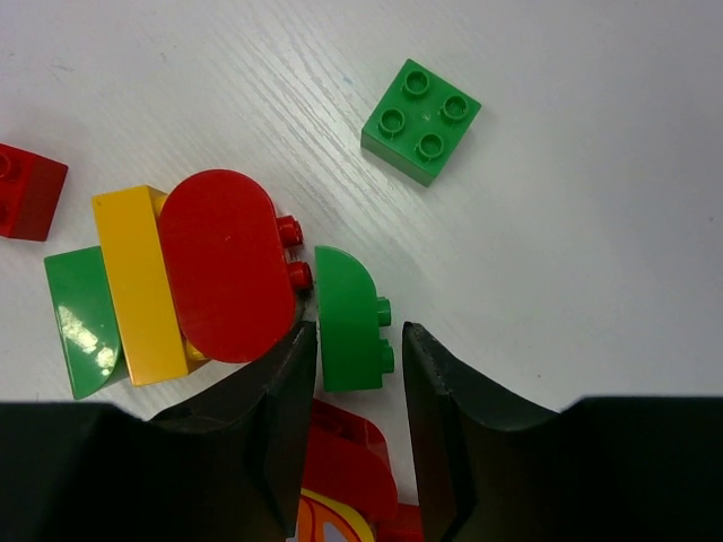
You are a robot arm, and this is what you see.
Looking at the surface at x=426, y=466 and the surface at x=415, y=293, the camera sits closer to the surface at x=426, y=466.
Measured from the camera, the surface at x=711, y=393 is 174 millimeters away.
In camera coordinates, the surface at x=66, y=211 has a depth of 171 millimeters.
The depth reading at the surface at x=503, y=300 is 173 millimeters.
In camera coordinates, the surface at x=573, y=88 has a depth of 174 millimeters.
